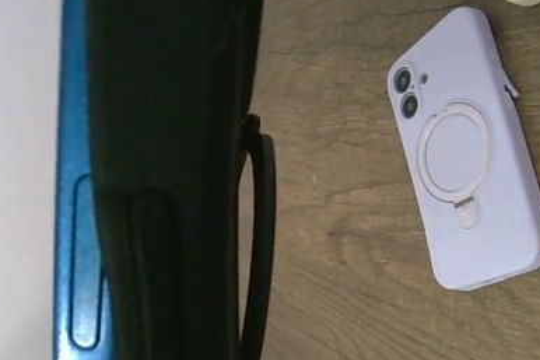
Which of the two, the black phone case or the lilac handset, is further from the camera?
That's the lilac handset.
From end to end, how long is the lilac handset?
0.151 metres end to end.
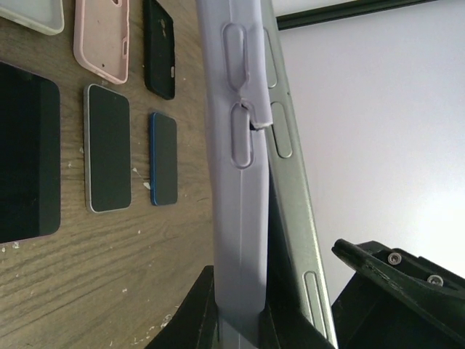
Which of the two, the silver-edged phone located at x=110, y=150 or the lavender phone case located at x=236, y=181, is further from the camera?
That's the silver-edged phone.
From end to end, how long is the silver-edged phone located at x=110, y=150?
0.149 metres end to end.
